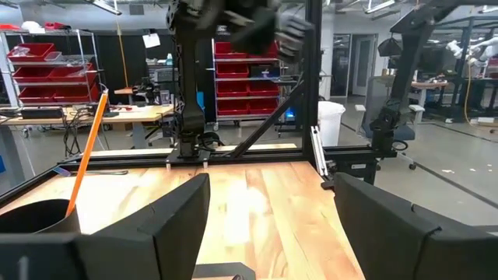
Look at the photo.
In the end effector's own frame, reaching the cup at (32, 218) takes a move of 0.265m left, 0.126m down and 0.146m forward.
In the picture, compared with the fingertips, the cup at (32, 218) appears lower.
